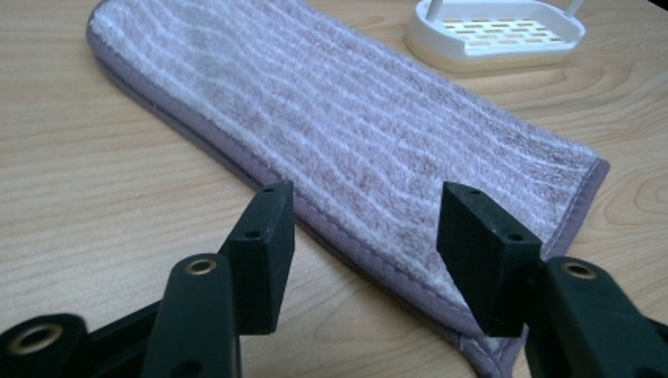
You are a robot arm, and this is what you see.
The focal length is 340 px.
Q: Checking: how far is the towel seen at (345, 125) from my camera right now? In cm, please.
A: Around 19.4 centimetres
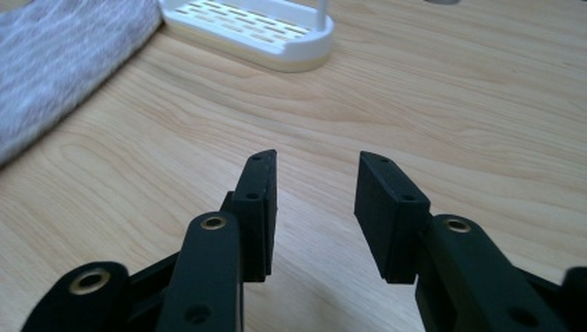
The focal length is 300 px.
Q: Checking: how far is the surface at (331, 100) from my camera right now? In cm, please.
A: Around 21.5 centimetres
